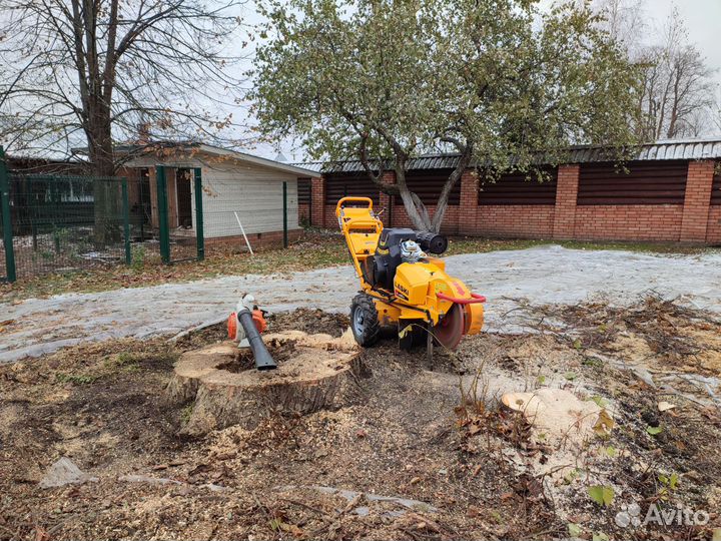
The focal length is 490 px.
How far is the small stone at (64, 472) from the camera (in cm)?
271.7
